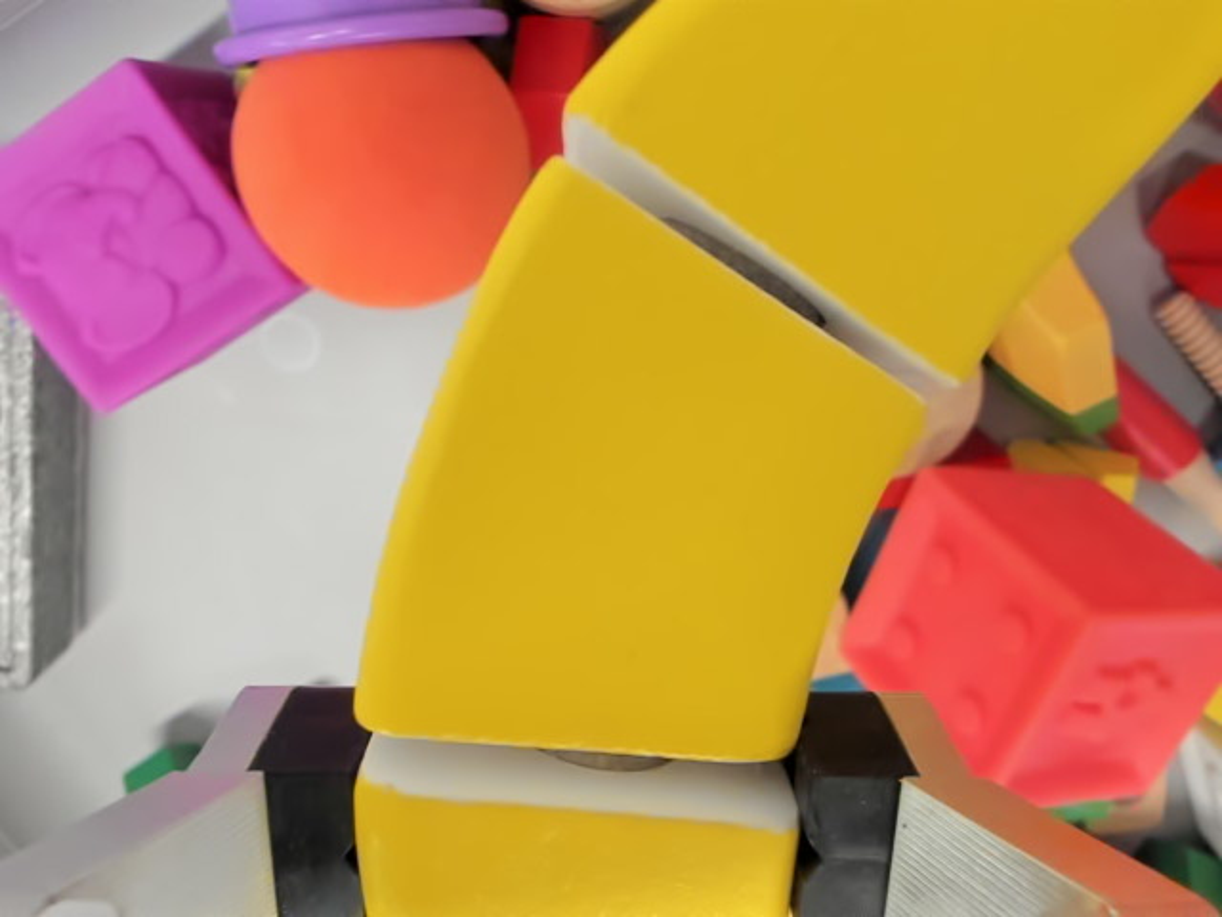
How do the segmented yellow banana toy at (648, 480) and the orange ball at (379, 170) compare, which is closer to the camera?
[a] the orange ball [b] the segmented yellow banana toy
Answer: [b] the segmented yellow banana toy
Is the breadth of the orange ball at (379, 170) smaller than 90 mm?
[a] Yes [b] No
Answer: [a] Yes
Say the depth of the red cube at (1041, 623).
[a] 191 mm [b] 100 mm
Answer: [a] 191 mm
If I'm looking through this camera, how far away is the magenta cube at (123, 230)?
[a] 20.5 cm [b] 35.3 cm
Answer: [a] 20.5 cm
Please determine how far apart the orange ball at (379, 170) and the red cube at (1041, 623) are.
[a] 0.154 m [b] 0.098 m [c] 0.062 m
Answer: [a] 0.154 m
